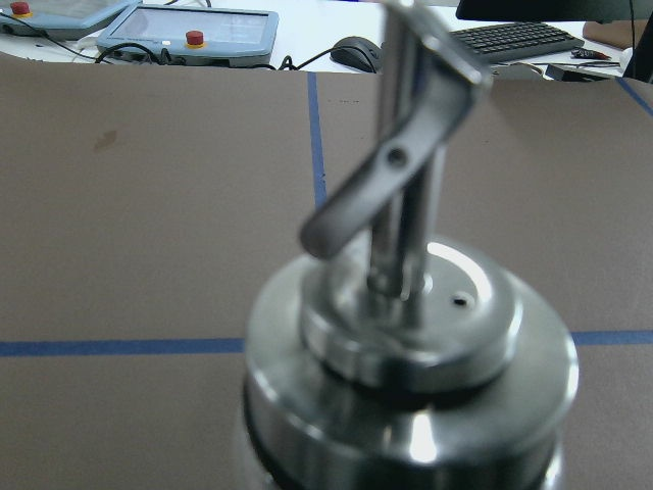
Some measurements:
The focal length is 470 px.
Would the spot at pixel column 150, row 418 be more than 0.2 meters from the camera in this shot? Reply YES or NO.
YES
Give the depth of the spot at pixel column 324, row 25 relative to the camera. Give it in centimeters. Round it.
101 centimeters
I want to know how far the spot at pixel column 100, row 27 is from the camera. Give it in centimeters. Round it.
88 centimeters
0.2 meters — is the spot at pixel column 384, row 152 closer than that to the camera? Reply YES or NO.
YES
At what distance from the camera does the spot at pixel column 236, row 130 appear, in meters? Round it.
0.46 meters
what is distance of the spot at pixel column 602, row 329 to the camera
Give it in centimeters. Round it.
31 centimeters
